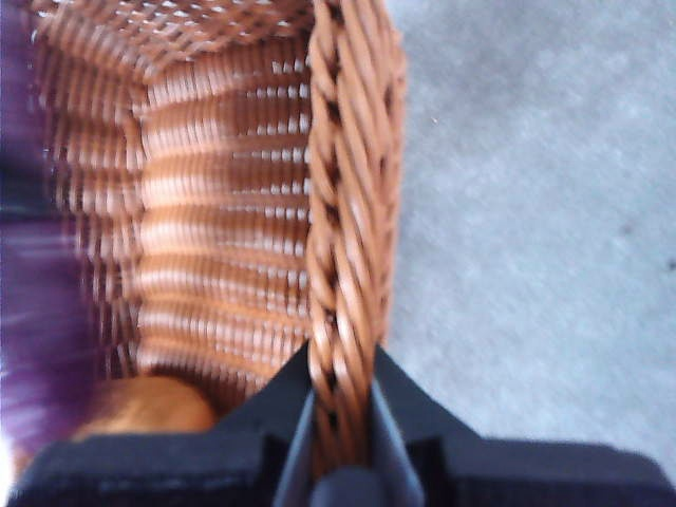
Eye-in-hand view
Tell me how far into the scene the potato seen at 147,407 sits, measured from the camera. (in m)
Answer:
0.176 metres
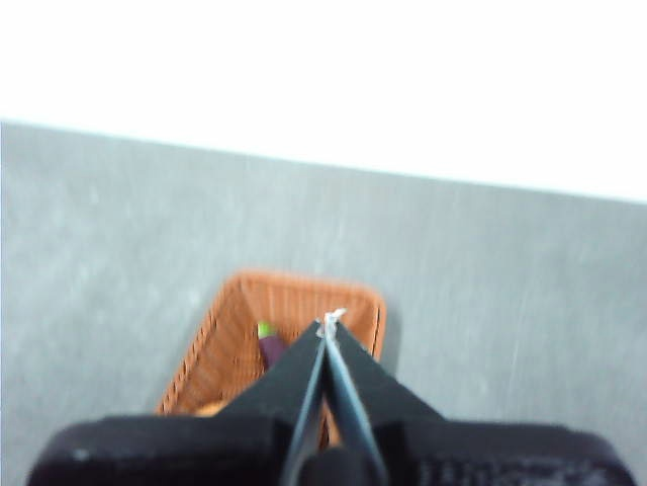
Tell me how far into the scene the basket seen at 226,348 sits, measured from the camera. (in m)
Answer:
0.503 metres
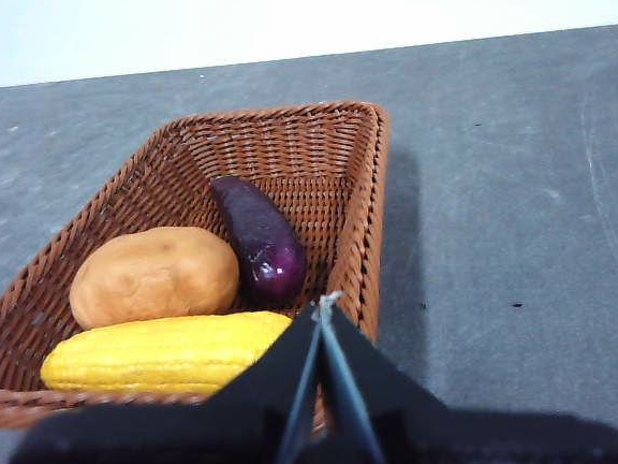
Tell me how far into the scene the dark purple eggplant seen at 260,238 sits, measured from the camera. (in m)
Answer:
0.280 metres
